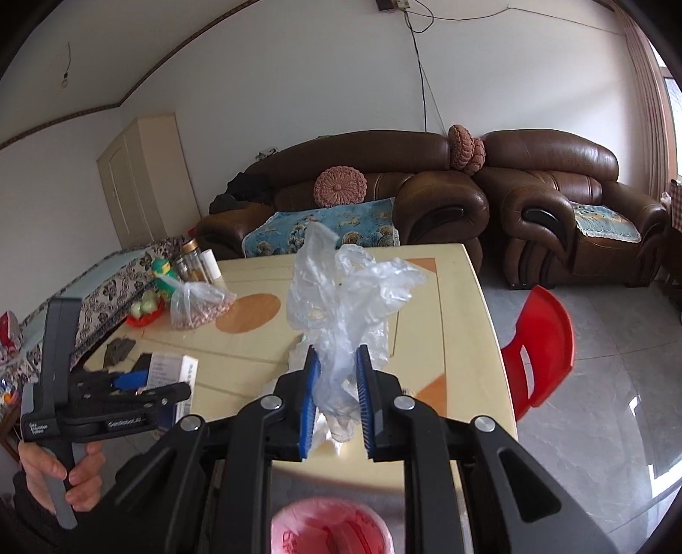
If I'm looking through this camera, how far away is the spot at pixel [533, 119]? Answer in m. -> 1.365
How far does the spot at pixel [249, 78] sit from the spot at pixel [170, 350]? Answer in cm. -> 239.4
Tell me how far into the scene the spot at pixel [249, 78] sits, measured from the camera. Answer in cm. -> 181.0
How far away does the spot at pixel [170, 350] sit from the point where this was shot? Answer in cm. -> 61.0
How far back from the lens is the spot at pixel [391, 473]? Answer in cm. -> 28.2
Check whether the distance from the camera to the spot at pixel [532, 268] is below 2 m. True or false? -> true
